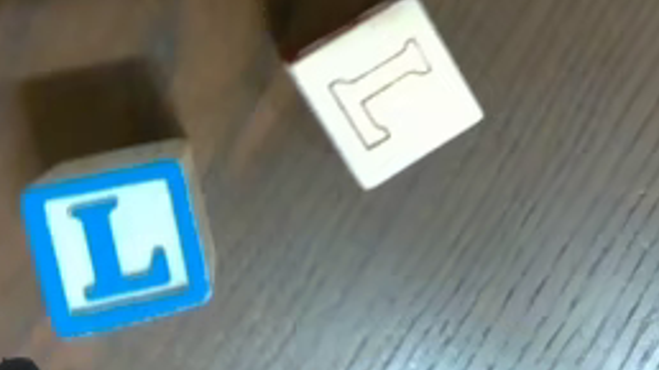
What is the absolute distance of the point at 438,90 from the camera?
171 mm

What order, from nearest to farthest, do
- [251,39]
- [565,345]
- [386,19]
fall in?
1. [386,19]
2. [251,39]
3. [565,345]

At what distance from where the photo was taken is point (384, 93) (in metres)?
0.170

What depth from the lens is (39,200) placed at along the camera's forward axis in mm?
167

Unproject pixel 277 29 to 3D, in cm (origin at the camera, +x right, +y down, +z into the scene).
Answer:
(-1.2, -3.7, 19.6)

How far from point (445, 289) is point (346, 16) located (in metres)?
0.073

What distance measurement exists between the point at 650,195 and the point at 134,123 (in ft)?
0.430

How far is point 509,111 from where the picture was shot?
0.205 meters

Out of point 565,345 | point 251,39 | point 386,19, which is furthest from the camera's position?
point 565,345

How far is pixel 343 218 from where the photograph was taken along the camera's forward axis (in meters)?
0.206

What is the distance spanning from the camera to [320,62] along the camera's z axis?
168mm

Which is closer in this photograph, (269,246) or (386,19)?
(386,19)

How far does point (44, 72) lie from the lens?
0.636ft

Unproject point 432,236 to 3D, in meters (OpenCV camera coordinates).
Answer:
(0.026, 0.013, 0.209)

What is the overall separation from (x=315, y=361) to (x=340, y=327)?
0.033 feet

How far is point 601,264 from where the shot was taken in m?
0.214

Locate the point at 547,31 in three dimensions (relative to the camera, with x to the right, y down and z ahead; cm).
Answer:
(5.5, -3.9, 20.2)

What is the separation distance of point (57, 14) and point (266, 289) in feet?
0.260

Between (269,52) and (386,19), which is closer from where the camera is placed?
(386,19)

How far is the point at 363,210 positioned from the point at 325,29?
0.045 m

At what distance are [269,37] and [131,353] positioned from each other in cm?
8.1

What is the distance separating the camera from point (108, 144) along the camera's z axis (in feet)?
0.649

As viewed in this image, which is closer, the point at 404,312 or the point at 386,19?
the point at 386,19
